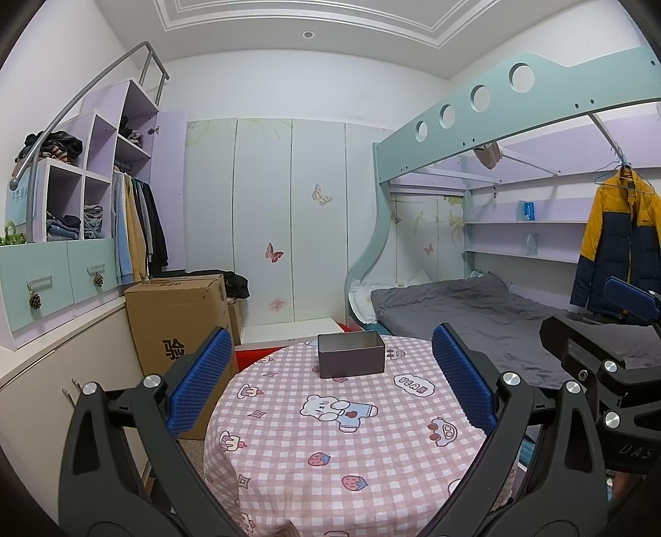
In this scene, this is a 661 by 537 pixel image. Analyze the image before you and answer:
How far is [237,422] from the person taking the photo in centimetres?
34.0

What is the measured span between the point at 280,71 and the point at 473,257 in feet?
7.48

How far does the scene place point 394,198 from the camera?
1.87m

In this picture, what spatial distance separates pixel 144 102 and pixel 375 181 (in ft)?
5.74

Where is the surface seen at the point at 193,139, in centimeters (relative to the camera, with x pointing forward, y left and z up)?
(146.1, 96.9, 80.0)

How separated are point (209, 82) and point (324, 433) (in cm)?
214.4

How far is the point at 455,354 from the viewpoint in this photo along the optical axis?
8.4cm

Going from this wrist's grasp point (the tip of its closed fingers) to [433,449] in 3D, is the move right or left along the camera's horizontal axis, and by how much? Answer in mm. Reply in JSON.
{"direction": "right", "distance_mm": 143}

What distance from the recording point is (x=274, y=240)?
1676mm

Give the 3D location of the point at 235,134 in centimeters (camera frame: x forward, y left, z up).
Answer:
(154.3, 67.2, 82.9)

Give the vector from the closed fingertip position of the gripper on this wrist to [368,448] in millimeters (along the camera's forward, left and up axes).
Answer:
(156, -52, -243)

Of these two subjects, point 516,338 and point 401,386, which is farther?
point 516,338

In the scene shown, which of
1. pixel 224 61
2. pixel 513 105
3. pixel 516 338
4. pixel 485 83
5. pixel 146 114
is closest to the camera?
pixel 513 105

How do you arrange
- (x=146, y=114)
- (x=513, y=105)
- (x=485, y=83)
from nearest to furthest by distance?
(x=513, y=105) → (x=485, y=83) → (x=146, y=114)

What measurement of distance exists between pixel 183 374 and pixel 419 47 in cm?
244.4

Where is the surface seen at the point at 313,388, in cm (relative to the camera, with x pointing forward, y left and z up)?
(45.9, 3.7, -26.6)

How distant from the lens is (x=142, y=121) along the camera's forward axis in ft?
4.08

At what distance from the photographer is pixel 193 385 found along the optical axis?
0.240 feet

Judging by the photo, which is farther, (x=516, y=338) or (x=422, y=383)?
(x=516, y=338)

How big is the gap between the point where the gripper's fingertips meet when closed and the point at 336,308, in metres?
1.73

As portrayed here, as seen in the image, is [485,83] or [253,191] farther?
[253,191]

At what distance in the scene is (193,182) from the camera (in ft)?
4.90

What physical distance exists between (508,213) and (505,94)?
4.051 ft

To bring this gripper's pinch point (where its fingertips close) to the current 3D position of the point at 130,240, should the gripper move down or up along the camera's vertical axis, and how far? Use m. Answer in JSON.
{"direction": "up", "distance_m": 0.106}

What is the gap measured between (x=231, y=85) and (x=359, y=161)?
115.5 cm

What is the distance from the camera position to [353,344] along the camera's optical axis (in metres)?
0.59

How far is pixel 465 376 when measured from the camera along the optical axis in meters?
0.07
